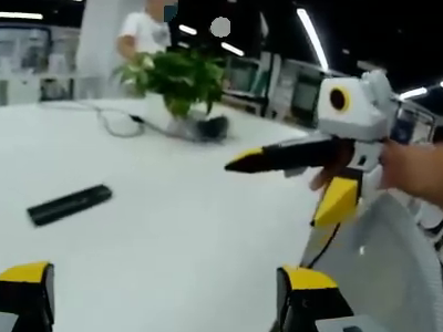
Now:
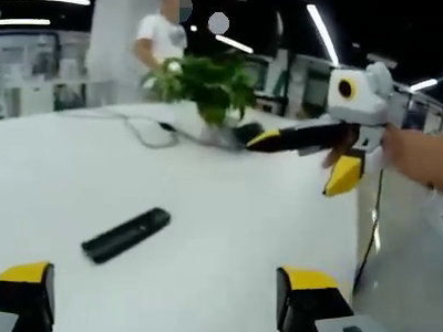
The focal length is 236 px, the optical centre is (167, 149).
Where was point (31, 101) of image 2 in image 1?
[18, 94]
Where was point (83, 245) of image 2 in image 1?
[28, 210]
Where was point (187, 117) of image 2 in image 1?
[157, 111]
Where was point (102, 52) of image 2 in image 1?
[91, 48]
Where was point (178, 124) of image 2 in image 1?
[149, 117]
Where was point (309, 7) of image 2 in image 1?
[299, 11]
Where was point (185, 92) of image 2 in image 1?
[152, 85]
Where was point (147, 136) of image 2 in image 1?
[115, 126]
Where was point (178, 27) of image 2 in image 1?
[162, 25]
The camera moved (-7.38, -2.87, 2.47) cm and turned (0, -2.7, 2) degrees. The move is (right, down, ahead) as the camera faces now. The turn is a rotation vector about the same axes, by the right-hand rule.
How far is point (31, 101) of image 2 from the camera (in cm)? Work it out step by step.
In image 1: (18, 94)
Lens distortion: too large to triangulate
Estimated depth ≈ 232.4 cm
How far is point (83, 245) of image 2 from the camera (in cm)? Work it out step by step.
In image 1: (28, 210)
Lens distortion: too large to triangulate
Estimated depth ≈ 28.3 cm
